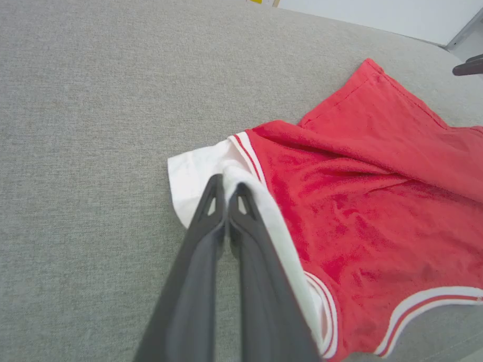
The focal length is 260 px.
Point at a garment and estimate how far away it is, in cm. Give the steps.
Pixel: (414, 220)
Endpoints: (312, 110), (416, 315)
Size in pixels = sqrt((416 - 312)^2 + (315 - 110)^2) = 230 px
Actual size ≈ 19.9 cm
Depth = focal length * actual size / size in pixels = 260 * 19.9 / 230 = 22.5 cm
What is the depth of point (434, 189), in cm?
24.9
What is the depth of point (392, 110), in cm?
31.0
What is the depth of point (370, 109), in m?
0.297
